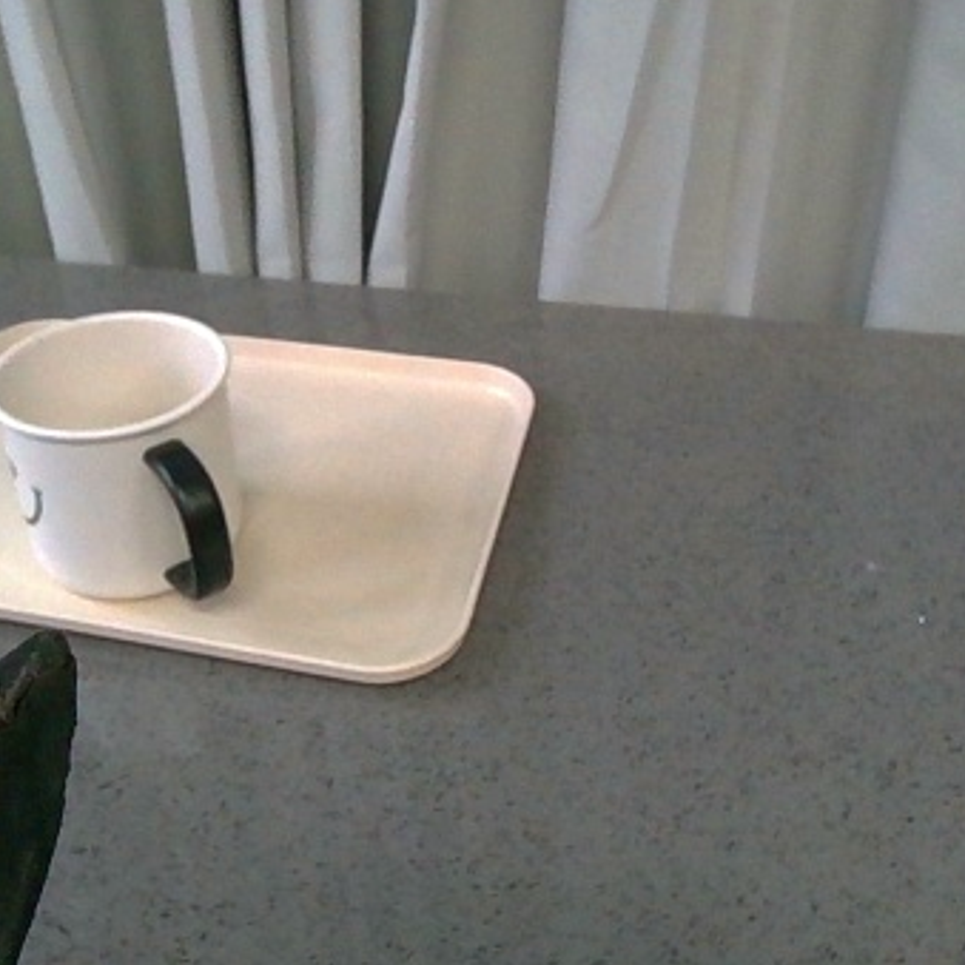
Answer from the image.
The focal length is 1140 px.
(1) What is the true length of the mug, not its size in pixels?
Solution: 120 mm.
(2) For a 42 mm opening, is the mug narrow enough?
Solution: No.
